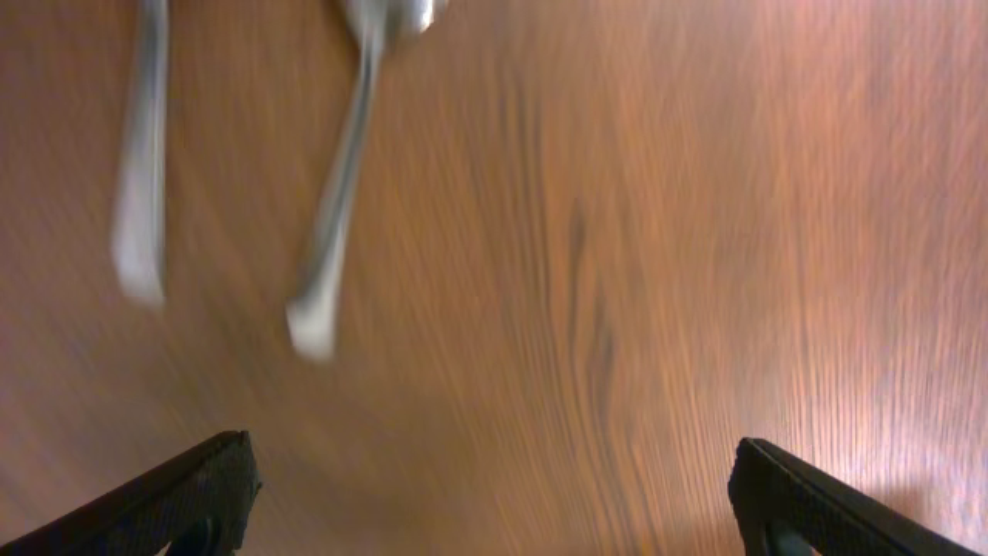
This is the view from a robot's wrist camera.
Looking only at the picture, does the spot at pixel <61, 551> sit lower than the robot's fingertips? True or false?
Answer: True.
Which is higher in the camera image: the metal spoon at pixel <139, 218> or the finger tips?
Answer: The metal spoon at pixel <139, 218>.
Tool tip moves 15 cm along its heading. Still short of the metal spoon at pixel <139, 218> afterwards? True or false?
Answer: False.
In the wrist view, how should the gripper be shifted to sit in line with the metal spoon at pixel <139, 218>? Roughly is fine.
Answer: 14 cm left, 1 cm up.
